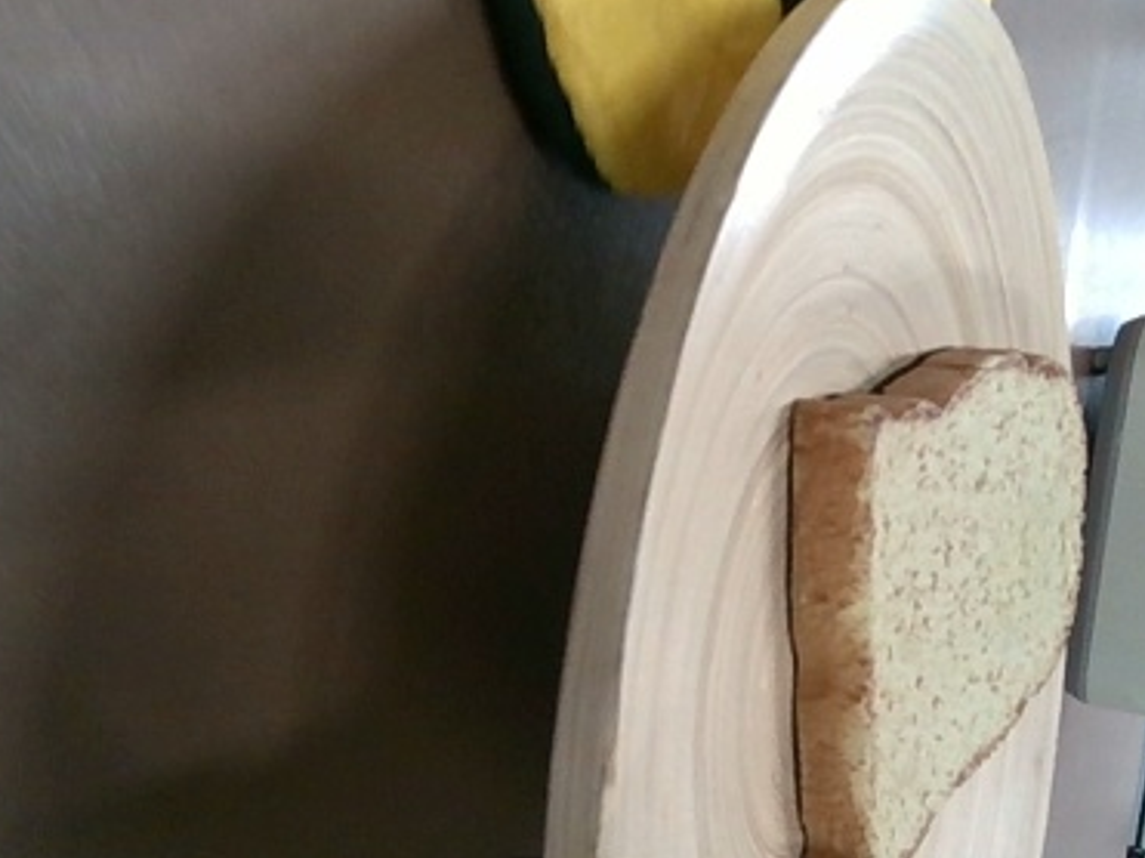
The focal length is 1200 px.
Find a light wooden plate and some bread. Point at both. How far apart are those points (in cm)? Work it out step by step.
Light wooden plate: pixel (868, 214), depth: about 25.0 cm
Bread: pixel (936, 486), depth: about 26.7 cm
Gap in the image plane: about 5.9 cm
Depth gap = 26.7 - 25.0 = 1.7 cm
Straight-line distance = sqrt(gap in the image plane^2 + depth gap^2) = sqrt(5.9^2 + 1.7^2) = 6.1 cm
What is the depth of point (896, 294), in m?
0.274
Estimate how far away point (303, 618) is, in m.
0.181
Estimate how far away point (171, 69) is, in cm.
14.7
